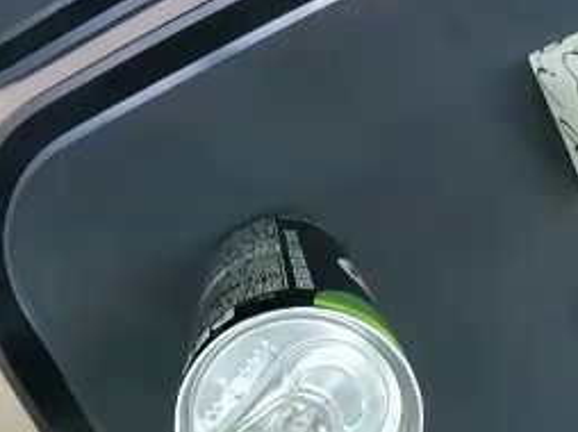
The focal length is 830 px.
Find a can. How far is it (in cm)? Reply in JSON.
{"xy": [301, 405], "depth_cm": 17.0}
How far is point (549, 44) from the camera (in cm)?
26.0
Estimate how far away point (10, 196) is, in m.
0.270
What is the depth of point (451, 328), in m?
0.287
